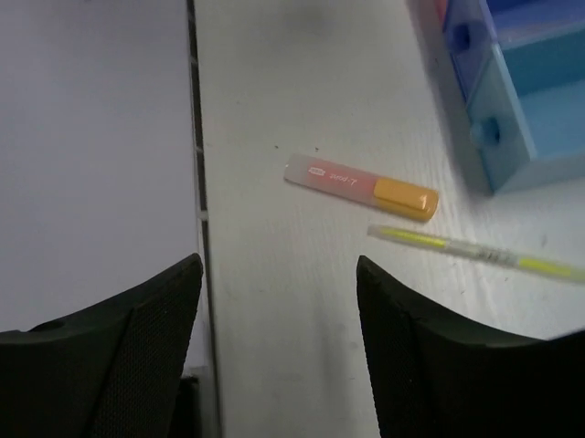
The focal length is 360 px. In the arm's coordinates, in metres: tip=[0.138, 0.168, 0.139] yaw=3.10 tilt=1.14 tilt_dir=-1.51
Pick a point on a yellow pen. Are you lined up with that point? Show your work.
Yellow pen: pixel (553, 269)
Where the gripper would land if lowered straight down: (320, 285)
Gap right in the picture: about 0.158 m
Gap up in the picture: about 0.010 m
Picture right, in the arm's axes = (cos(yaw), sin(yaw)) = (cos(3.10), sin(3.10)) = (-0.999, 0.042)
Picture up, in the arm's axes = (-sin(yaw), cos(yaw)) = (-0.042, -0.999)
Move = gap right * picture right + gap up * picture up = 0.158 * (-0.999, 0.042) + 0.010 * (-0.042, -0.999) = (-0.158, -0.003) m
Target = tip + move = (0.138, 0.168) + (-0.158, -0.003) = (-0.020, 0.165) m
Distance to move = sqrt((-0.158)^2 + (-0.003)^2) = 0.158 m
Lined up (within 0.02 m)? 0.158 >= 0.02, so no
